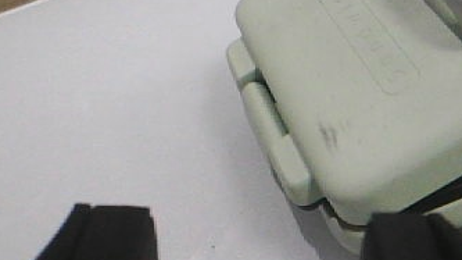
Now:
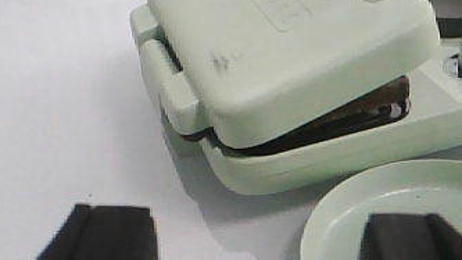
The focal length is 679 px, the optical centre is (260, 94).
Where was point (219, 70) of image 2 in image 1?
[328, 144]
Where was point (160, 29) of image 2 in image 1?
[259, 73]
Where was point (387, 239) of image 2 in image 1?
on the gripper
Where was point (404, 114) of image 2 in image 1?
out of view
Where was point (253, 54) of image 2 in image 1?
[362, 123]
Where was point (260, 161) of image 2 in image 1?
hidden
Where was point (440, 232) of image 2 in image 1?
on the gripper
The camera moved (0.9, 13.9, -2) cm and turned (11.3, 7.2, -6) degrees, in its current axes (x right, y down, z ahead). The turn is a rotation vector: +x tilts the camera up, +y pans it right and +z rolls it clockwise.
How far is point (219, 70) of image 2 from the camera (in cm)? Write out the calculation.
In image 1: (328, 144)
Lens distortion: small
Corrected for the turn = (328, 144) rotated by (-11.3, -7.2, 6) degrees = (230, 284)
Disparity in y = 284 - 70 = 214 px
Pixels from centre = 284 - 94 = 190 px
Depth = (focal length · move down - pixels from centre · move ahead) / disparity = (679 · 13.9 - 190 · (-2)) / 214 = (9438.1 - (-380)) / 214 = 9818.1 / 214 = 45.9 cm
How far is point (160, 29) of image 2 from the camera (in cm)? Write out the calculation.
In image 1: (259, 73)
Lens distortion: small
Corrected for the turn = (259, 73) rotated by (-11.3, -7.2, 6) degrees = (168, 204)
Disparity in y = 204 - 29 = 175 px
Pixels from centre = 204 - 94 = 110 px
Depth = (focal length · move down - pixels from centre · move ahead) / disparity = (679 · 13.9 - 110 · (-2)) / 175 = (9438.1 - (-220)) / 175 = 9658.1 / 175 = 55.2 cm
